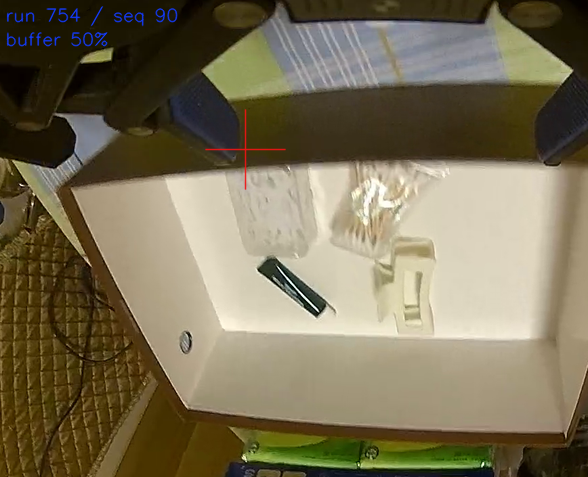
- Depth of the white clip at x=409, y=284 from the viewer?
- approximately 0.402 m
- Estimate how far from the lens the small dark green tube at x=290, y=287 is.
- approximately 0.453 m
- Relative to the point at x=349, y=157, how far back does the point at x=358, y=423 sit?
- approximately 0.155 m
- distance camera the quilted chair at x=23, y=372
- approximately 0.809 m
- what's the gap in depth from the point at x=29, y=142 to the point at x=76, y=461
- approximately 0.678 m
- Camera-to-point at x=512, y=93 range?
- approximately 0.285 m
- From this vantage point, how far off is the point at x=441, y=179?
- approximately 0.359 m
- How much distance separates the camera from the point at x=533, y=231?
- approximately 0.361 m
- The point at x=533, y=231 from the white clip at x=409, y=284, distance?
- approximately 0.109 m
